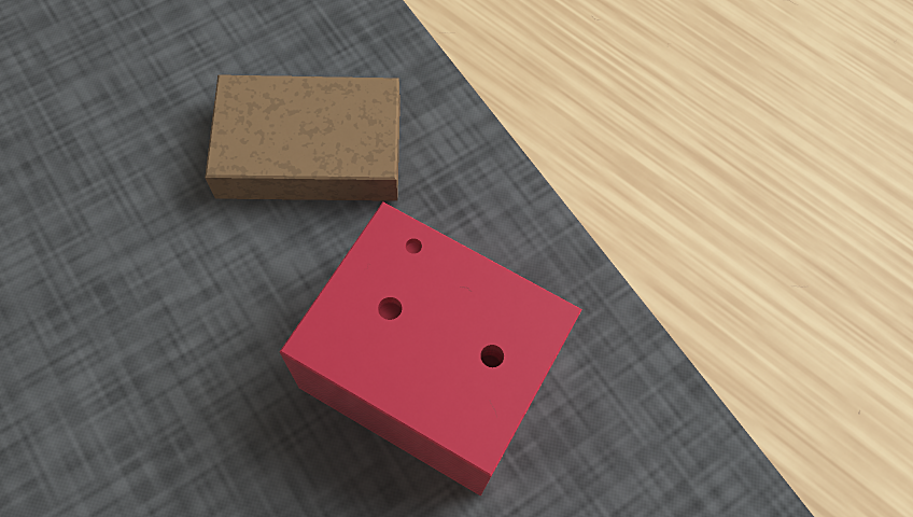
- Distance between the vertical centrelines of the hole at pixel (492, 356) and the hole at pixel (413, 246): 0.045 m
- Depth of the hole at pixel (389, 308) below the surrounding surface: 0.006 m
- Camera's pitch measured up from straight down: 23 deg
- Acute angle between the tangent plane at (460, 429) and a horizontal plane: 0 deg
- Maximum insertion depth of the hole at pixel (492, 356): 0.012 m
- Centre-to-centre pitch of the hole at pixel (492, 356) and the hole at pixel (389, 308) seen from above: 0.036 m
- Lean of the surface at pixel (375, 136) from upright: 90 deg
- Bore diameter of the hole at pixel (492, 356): 0.007 m
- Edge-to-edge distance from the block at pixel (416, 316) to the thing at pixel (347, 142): 0.023 m
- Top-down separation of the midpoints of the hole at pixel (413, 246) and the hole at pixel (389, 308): 0.023 m
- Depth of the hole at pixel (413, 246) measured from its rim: 0.003 m
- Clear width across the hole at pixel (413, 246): 0.006 m
